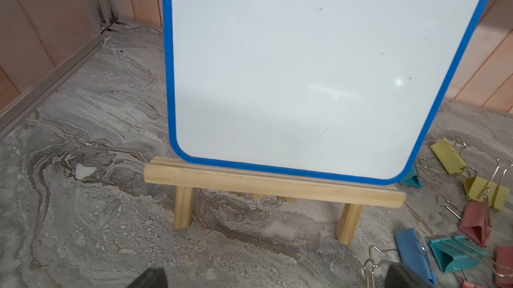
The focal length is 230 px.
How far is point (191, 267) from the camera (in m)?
0.22
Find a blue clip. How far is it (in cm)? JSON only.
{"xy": [450, 248], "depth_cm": 27.1}
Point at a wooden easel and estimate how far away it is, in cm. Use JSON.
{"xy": [165, 170], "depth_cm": 18.2}
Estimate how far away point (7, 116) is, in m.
0.30
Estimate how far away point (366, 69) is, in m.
0.17
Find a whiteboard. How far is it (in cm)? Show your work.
Position in the image: (320, 26)
Opposite edges: (166, 56), (460, 56)
Size in pixels = 460 - 166 = 294 px
Physical size ≈ 20.7 cm
Distance from the camera = focal length × physical size / size in pixels = 230 × 20.7 / 294 = 16.2 cm
